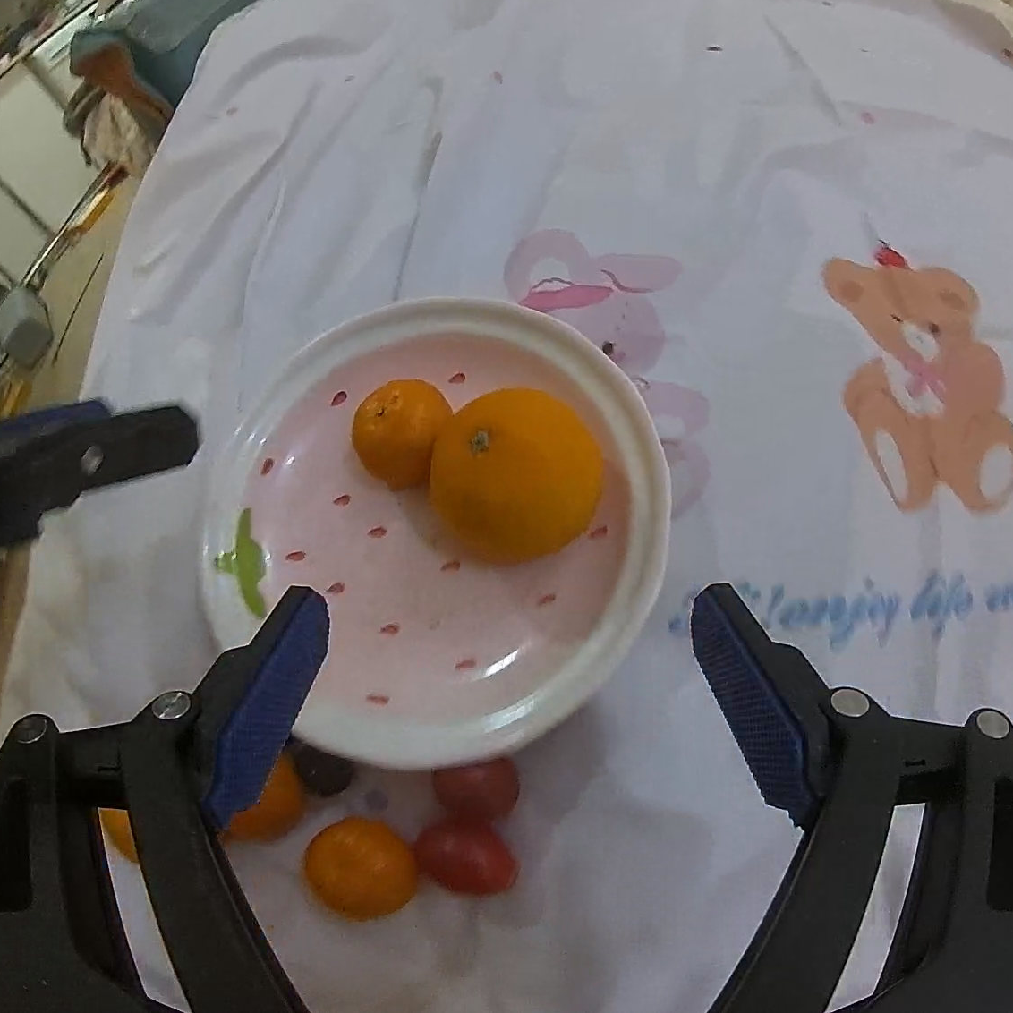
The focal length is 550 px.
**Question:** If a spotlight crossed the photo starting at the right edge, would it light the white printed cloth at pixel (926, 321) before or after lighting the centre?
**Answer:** before

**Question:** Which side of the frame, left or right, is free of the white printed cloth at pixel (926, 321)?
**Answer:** left

